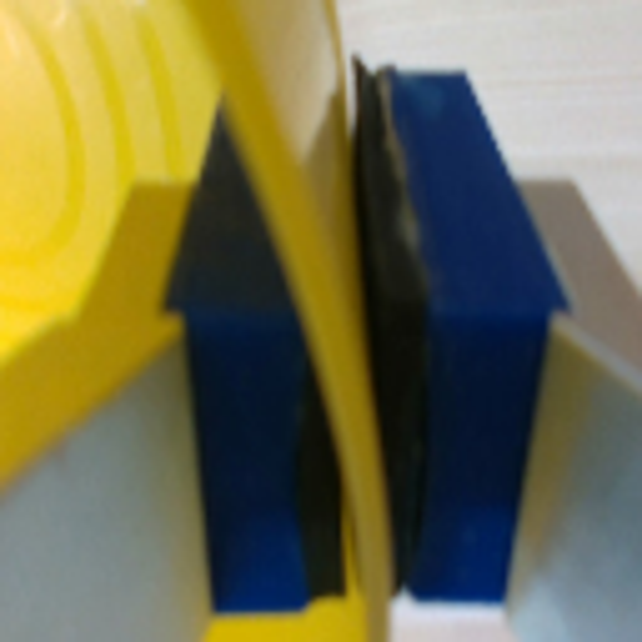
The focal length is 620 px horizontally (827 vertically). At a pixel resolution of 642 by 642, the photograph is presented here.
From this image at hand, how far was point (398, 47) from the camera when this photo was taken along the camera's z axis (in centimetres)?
17.3

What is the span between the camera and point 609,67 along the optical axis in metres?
0.177

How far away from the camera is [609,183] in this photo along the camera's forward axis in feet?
0.636

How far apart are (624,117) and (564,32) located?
0.029 m

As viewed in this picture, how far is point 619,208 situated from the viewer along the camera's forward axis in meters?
0.198

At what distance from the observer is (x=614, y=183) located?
7.63 inches

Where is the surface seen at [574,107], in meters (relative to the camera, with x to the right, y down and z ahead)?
(0.074, -0.046, 0.182)

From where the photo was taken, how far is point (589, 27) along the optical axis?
6.77 inches

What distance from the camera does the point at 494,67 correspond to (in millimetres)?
177

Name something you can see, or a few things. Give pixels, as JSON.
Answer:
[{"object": "bowl", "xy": [298, 303]}]

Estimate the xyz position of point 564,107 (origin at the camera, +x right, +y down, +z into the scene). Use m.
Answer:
(0.071, -0.046, 0.182)

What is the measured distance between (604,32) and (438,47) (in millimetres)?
45

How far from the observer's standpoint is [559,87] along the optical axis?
0.589ft
